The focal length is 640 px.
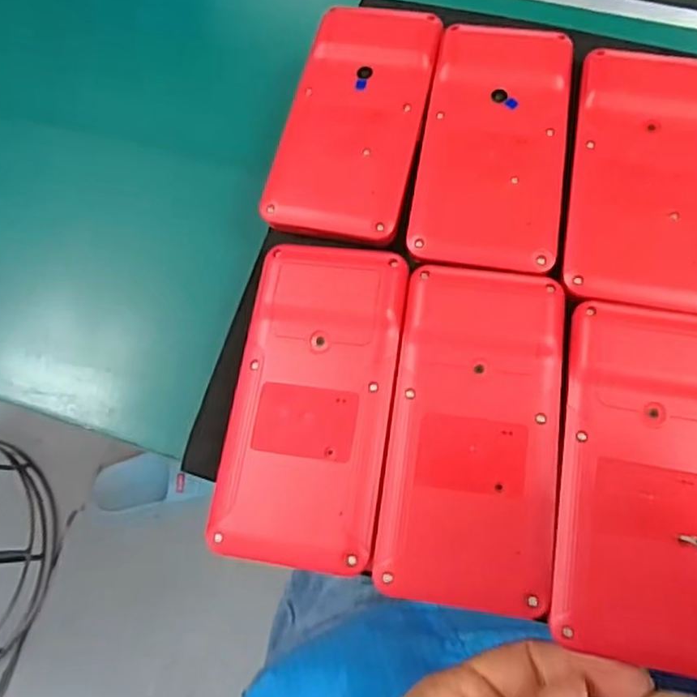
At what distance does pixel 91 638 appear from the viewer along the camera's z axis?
108.1 centimetres

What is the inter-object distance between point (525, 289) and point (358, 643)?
0.219 metres

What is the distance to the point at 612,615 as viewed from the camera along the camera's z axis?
0.228 metres

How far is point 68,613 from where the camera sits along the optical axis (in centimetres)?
107.4

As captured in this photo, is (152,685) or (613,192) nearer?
(613,192)

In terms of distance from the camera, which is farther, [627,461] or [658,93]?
[658,93]

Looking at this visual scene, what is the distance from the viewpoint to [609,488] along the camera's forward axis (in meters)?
0.233

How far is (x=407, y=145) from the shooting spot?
274mm

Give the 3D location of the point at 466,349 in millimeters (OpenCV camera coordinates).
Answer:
(47, -2, 247)

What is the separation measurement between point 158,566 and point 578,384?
1.004m

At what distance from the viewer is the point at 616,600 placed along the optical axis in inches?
8.99

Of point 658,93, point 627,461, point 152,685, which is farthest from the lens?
point 152,685

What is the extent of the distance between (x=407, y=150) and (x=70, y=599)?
101.4cm

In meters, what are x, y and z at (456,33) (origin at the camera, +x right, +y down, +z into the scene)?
(0.052, -0.150, 0.278)

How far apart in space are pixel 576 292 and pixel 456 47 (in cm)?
12.8

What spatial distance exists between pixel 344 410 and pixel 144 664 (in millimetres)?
997

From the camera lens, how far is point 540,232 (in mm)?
253

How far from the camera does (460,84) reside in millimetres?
273

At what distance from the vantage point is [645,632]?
0.225 meters

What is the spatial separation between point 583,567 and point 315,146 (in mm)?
198

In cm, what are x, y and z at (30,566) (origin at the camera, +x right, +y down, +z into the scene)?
(-45.5, 30.2, 104.5)

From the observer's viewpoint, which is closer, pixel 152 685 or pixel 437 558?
pixel 437 558

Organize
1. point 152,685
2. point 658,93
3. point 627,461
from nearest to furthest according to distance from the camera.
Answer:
point 627,461
point 658,93
point 152,685
